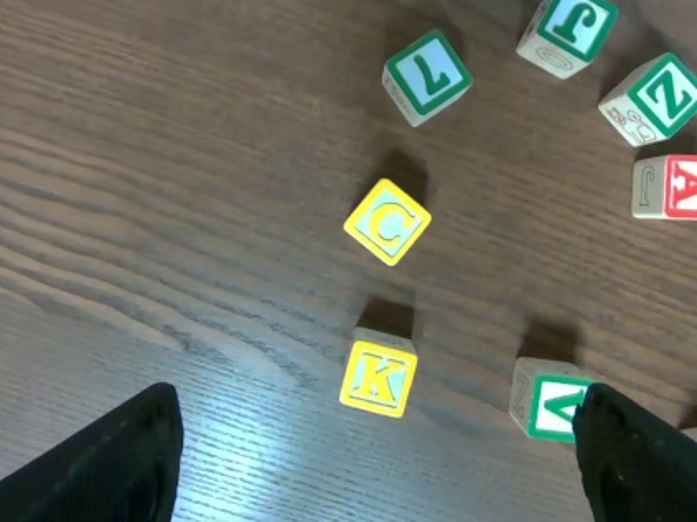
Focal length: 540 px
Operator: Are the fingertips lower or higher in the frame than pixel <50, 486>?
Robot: higher
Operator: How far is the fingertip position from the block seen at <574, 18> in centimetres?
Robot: 21.8
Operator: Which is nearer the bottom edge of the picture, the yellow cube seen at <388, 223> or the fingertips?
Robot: the fingertips
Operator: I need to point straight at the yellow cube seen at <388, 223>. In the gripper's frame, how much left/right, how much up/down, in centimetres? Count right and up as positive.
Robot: [0.6, -3.3]
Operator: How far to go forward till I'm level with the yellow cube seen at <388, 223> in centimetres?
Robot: 14.8
